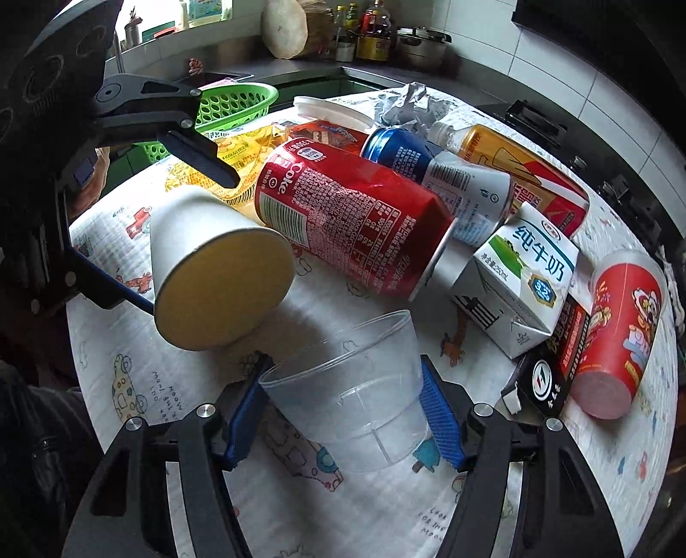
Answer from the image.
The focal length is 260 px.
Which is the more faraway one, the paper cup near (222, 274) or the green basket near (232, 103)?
The green basket
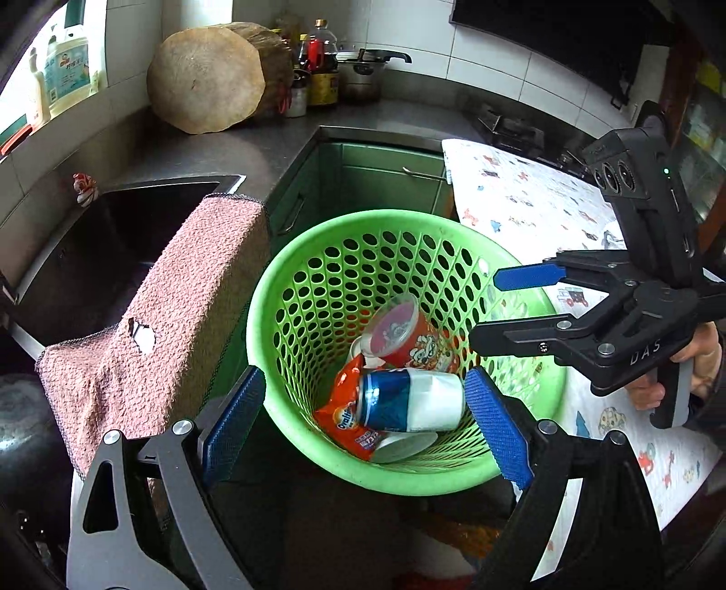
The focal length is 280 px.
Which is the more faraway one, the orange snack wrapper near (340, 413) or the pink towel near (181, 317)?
The orange snack wrapper
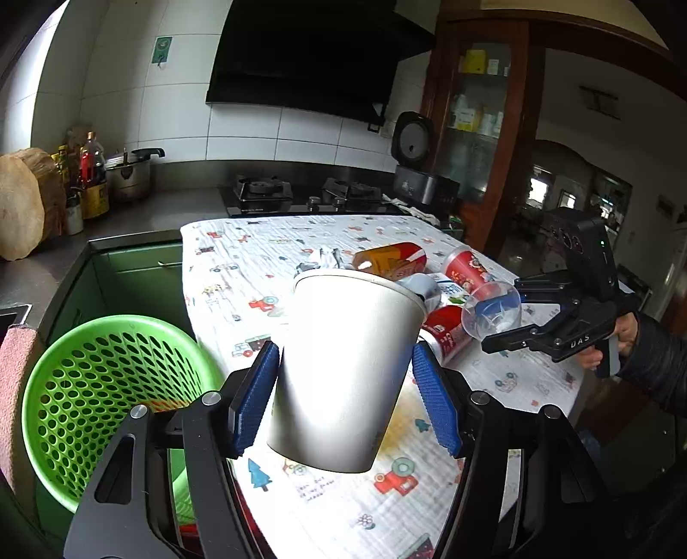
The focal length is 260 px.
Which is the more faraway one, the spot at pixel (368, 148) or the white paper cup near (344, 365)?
The spot at pixel (368, 148)
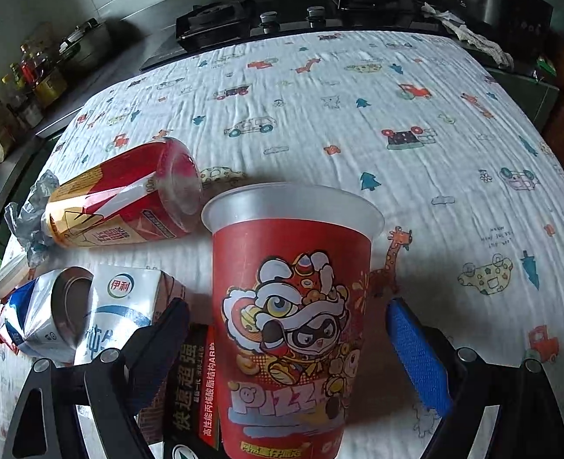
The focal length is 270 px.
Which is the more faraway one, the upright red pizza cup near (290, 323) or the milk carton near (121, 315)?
The milk carton
